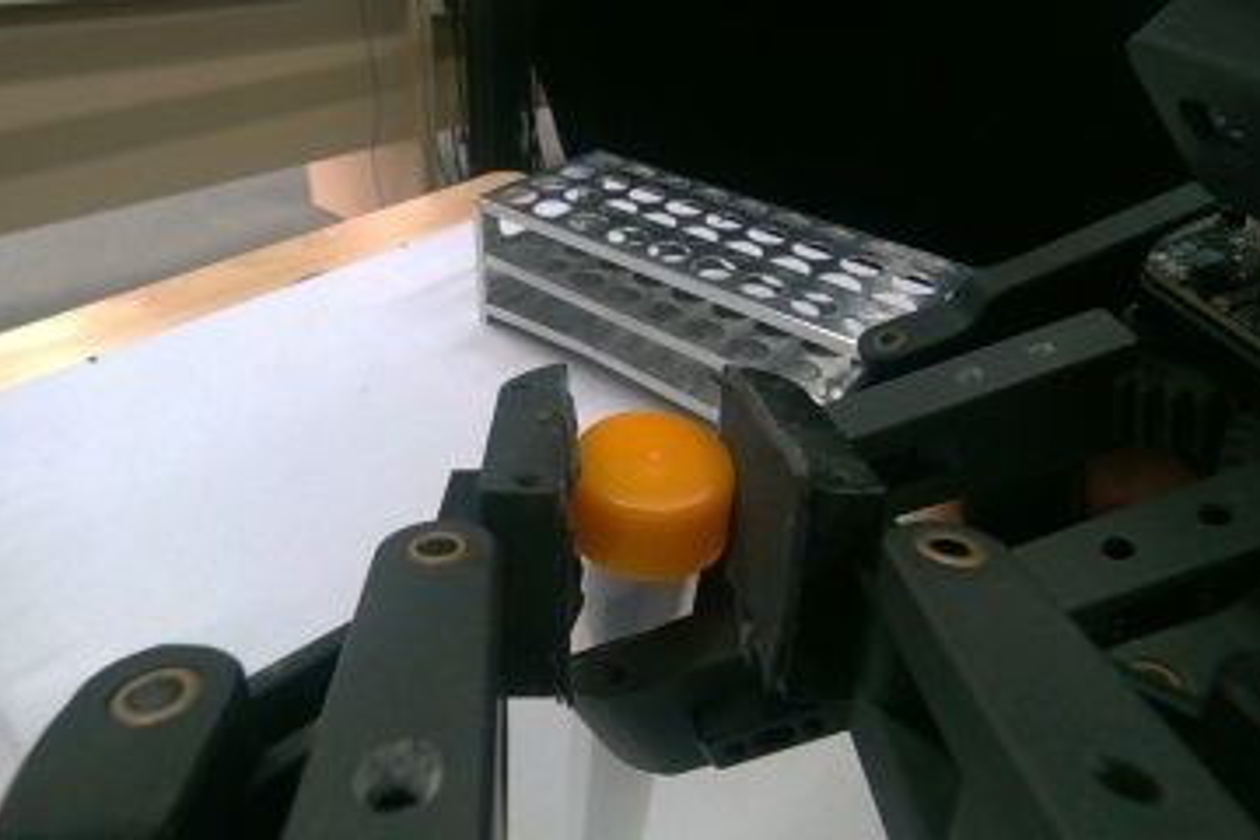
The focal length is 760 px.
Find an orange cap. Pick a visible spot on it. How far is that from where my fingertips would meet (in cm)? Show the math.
Where the fingertips would meet: at (633, 433), depth ≈ 11.2 cm
Orange cap: at (652, 495), depth ≈ 10.2 cm
Ahead = object depth − fingertip depth = 10.2 − 11.2 = -1.0 cm
Right of the fingertips ≈ 0.2 cm
Down from the fingertips ≈ 0.8 cm
Distance = √(ahead² + right² + down²) = √((-1.0)² + 0.2² + 0.8²) = 1.3 cm
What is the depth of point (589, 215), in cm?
37.0
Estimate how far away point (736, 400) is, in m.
0.100
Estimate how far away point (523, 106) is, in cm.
149.6
